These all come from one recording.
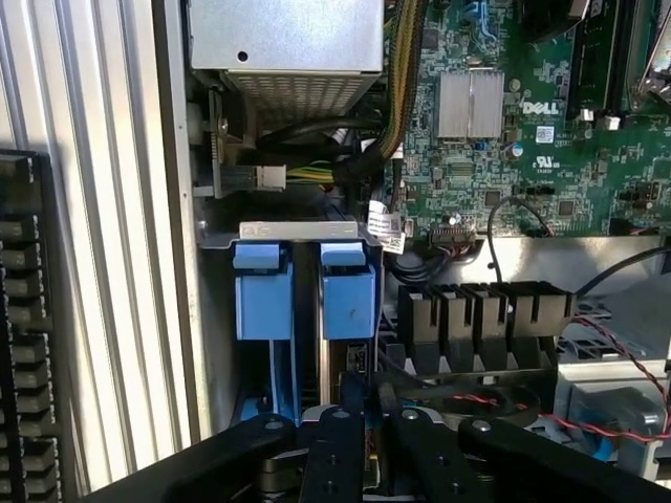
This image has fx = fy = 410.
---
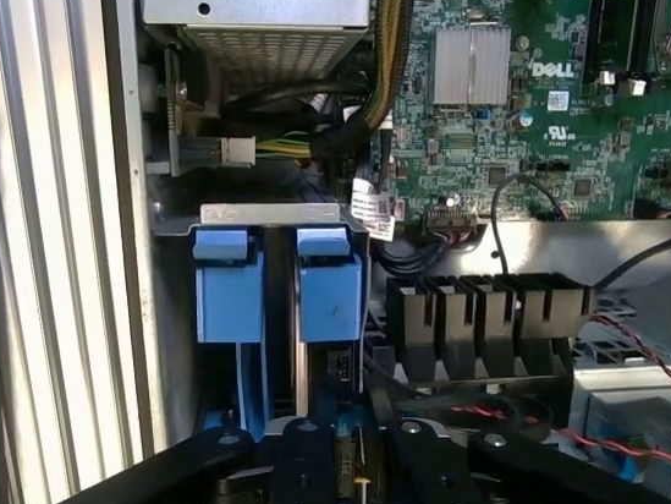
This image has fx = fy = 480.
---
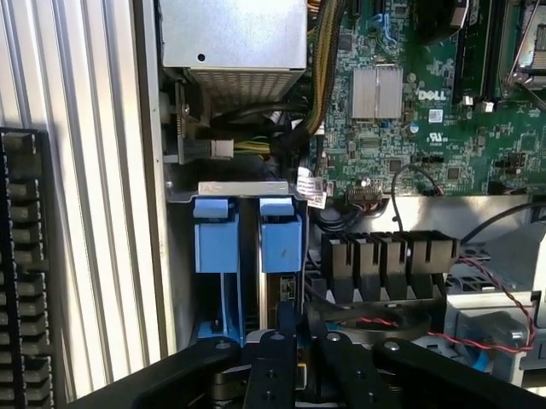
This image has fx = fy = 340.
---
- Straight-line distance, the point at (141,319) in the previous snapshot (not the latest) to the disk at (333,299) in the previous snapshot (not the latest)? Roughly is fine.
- 61 mm
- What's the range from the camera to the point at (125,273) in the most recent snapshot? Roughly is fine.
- 340 mm
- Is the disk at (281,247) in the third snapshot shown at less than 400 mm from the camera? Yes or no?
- yes
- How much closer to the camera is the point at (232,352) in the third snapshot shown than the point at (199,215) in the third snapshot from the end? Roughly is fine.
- 47 mm
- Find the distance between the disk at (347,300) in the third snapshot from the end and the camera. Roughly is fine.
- 163 mm
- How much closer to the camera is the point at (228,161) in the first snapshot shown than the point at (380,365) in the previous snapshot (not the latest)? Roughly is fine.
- 62 mm
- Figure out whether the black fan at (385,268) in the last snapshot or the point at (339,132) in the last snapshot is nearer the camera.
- the black fan at (385,268) in the last snapshot
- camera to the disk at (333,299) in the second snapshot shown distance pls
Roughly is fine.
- 163 mm
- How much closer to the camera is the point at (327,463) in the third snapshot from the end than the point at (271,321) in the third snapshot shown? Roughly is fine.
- 107 mm
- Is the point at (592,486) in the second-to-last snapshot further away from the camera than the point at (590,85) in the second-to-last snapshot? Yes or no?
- no
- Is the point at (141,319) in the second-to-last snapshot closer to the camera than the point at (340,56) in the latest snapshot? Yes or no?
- yes
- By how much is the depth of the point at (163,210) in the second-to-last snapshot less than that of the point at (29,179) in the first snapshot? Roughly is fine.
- 122 mm
